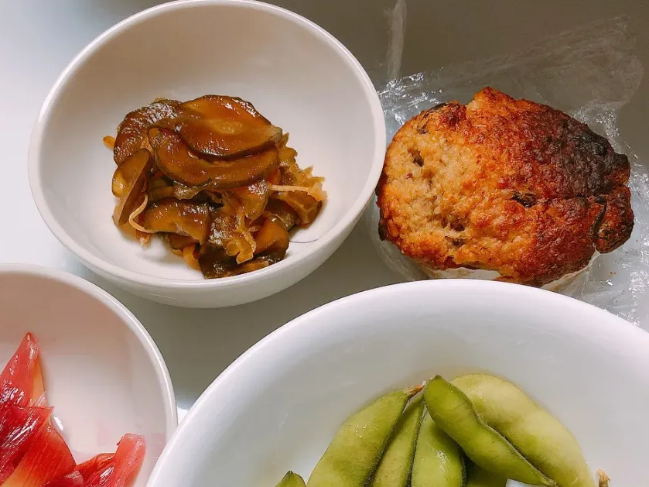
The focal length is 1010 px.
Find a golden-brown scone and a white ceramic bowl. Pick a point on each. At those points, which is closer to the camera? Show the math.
Golden-brown scone: at (504, 190), depth ≈ 29.2 cm
White ceramic bowl: at (196, 70), depth ≈ 34.9 cm
Comparison: 29.2 < 34.9
Closer to the camera: golden-brown scone
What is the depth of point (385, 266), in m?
0.343
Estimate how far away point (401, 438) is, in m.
0.280
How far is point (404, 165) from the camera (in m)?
0.307
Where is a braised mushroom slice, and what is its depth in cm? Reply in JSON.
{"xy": [221, 127], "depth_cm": 32.3}
